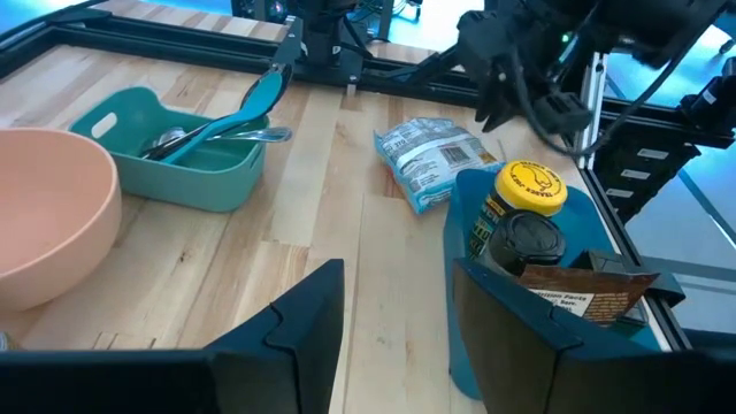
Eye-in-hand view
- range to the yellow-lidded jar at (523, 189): 10.1 inches
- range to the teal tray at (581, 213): 13.1 inches
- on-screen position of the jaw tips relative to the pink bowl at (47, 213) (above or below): below
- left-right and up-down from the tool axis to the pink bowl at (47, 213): left 10.7 inches / down 1.9 inches
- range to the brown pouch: 8.4 inches
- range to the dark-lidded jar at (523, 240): 9.2 inches
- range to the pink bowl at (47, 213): 11.8 inches
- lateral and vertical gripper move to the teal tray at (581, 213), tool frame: right 7.0 inches / down 2.4 inches
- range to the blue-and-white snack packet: 15.1 inches
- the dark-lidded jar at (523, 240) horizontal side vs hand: right
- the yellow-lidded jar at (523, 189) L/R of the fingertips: right
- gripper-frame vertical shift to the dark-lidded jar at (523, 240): down 1.7 inches
